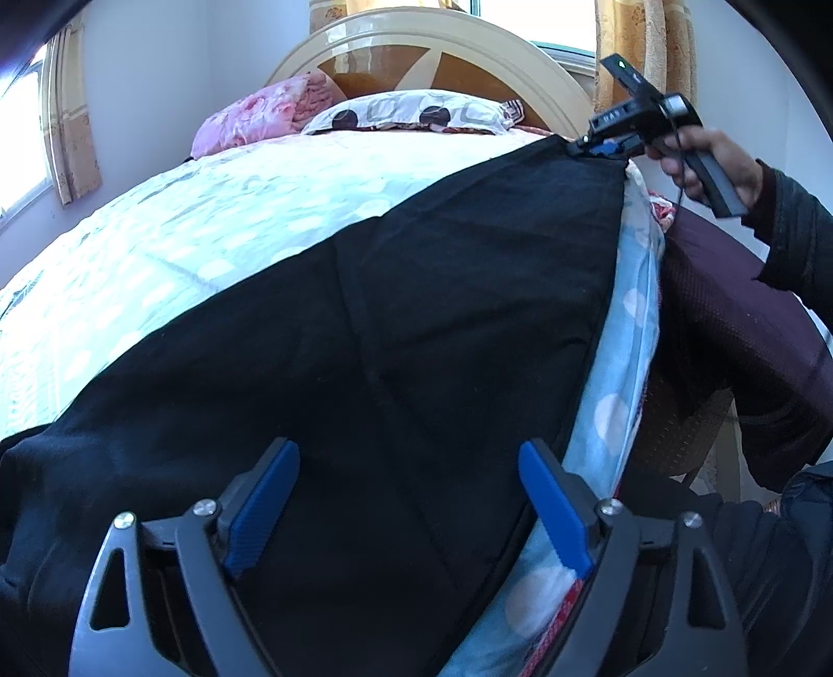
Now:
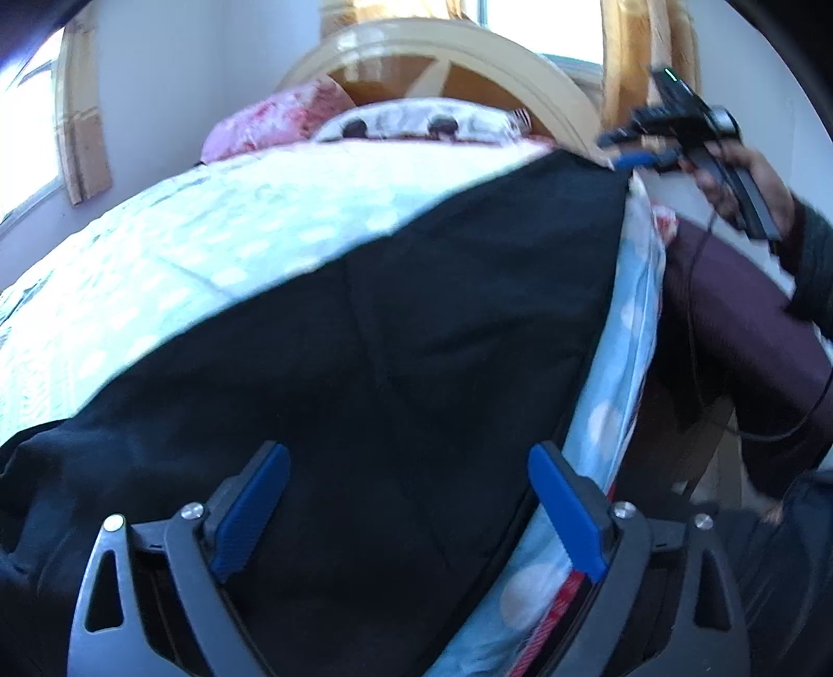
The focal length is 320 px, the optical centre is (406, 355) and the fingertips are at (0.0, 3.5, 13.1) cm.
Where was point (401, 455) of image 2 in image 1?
[396, 456]
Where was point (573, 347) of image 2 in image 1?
[577, 336]
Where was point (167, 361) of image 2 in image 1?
[151, 360]
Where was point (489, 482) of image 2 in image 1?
[490, 484]
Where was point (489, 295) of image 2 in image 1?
[486, 280]
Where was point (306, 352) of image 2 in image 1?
[293, 346]
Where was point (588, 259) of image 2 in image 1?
[588, 245]
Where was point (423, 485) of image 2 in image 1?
[419, 488]
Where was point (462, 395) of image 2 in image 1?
[460, 387]
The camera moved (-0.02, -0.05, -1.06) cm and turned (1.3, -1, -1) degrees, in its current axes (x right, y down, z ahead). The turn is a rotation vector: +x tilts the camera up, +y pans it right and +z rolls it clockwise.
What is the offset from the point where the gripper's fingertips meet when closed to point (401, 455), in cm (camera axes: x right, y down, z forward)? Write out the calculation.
Match in image 1: (396, 456)
Lens distortion: small
With the camera's turn undone = (396, 456) rotated by (-1.3, 1, 1) degrees = (400, 464)
Disparity in y = 464 - 455 = 9 px, too small to triangulate
Estimated depth ~ 11.7 cm
Right of the camera = (x - centre x) * depth / focal length = (401 - 406) * 11.7 / 320 = -0.2 cm
Down from the camera = (y - centre y) * depth / focal length = (455 - 355) * 11.7 / 320 = 3.7 cm
Offset = (right, down, depth) - fingertips = (-0.2, 3.7, 11.7) - (0.0, 3.5, 13.1) = (-0.2, 0.2, -1.4) cm
If I closed now, would that point be between the fingertips? yes
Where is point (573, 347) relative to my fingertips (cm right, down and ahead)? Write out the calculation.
Match in image 1: (577, 336)
Lens distortion: large, but it mostly cancels out here
With the camera's turn undone = (577, 336) rotated by (-1.3, 1, 1) degrees = (584, 346)
Disparity in x = 584 - 573 = 11 px
Pixels from centre = 584 - 406 = 178 px
Depth = (focal length * move right - pixels from centre * move ahead) / disparity = (320 * (-0.02) - 178 * (-1.06)) / 11 = (-6.4 - (-188.68)) / 11 = 182.28 / 11 = 16.6 cm
Right of the camera ~ 9.6 cm
Down from the camera ~ -0.5 cm
Offset = (right, down, depth) - fingertips = (9.6, -0.5, 16.6) - (0.0, 3.5, 13.1) = (9.6, -4.0, 3.5) cm
If I closed now, would that point be between the fingertips? no
